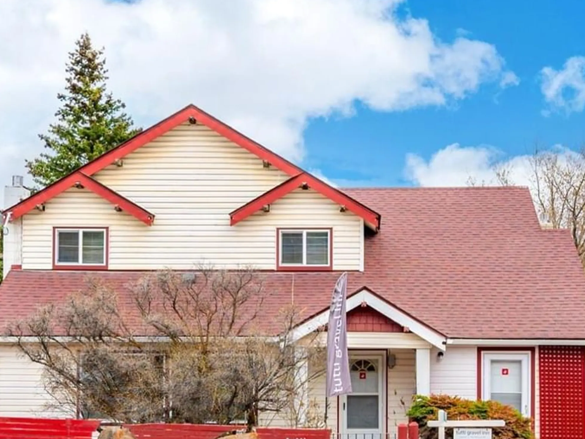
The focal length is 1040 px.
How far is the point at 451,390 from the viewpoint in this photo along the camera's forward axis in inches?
876

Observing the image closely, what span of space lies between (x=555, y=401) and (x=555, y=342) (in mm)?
1290

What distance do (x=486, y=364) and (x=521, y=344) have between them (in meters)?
0.90

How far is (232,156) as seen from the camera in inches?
987

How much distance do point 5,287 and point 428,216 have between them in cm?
1121

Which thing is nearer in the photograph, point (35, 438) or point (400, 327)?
point (35, 438)

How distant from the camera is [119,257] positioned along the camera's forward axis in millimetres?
24826

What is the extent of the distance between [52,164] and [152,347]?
38927 mm

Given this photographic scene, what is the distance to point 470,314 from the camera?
22.9m

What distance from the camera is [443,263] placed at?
2557cm

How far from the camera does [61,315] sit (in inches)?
786

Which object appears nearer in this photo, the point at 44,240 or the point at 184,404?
the point at 184,404

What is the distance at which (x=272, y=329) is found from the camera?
2149cm

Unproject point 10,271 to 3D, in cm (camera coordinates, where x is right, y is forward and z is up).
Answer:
(-685, 2545, -126)

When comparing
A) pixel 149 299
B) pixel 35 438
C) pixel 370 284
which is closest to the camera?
pixel 35 438

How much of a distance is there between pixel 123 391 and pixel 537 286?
1026 centimetres

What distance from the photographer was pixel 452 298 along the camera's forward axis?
23.7m

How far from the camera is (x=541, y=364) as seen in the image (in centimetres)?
2215

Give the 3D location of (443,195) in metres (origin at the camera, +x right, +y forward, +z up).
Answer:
(4.23, 29.42, 0.67)

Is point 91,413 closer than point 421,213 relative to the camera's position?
Yes

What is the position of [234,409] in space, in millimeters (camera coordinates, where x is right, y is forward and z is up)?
(-1037, 18480, -3382)

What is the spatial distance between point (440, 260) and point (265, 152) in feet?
16.7

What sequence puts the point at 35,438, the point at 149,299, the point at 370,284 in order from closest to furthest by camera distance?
the point at 35,438, the point at 149,299, the point at 370,284
